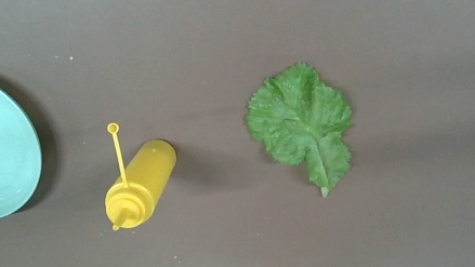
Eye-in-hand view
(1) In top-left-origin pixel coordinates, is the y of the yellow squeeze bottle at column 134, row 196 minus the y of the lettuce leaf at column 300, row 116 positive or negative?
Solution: positive
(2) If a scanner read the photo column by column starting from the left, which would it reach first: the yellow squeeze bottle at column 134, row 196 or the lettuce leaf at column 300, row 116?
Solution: the yellow squeeze bottle
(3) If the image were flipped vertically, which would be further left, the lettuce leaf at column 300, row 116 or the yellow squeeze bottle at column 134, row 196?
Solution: the yellow squeeze bottle
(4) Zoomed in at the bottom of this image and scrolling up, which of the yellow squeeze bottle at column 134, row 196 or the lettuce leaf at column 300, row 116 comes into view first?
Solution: the yellow squeeze bottle
